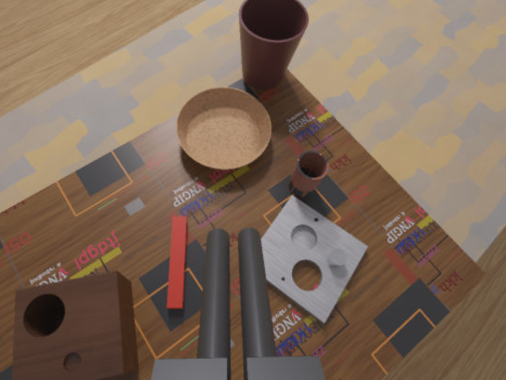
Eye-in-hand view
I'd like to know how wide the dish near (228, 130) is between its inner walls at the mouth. 0.12 m
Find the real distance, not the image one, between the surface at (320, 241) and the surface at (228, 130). 0.18 m
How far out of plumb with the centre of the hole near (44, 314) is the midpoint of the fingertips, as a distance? 0.16 m
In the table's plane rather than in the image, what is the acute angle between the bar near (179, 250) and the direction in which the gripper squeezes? 89 deg
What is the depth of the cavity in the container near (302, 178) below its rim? 0.05 m
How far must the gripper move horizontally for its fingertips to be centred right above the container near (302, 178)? 0.17 m
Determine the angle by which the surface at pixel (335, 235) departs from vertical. 90 deg
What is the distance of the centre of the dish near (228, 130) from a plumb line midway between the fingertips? 0.20 m
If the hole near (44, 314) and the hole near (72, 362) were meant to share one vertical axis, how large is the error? 0.05 m
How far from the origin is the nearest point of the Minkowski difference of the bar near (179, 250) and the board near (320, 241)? 0.07 m
